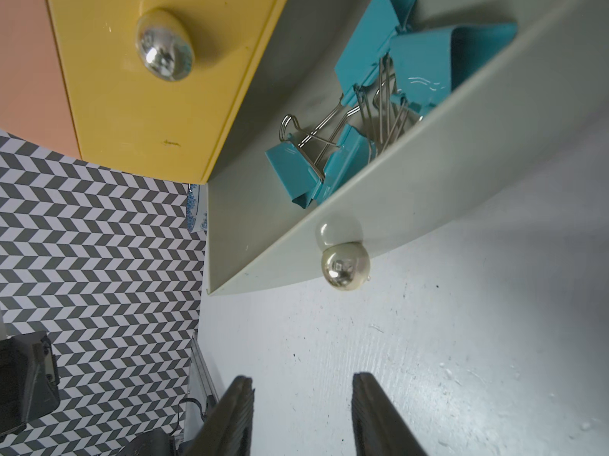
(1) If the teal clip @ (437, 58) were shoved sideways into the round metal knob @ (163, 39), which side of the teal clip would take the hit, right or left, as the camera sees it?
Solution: Left
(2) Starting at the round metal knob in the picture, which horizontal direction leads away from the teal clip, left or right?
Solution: Left
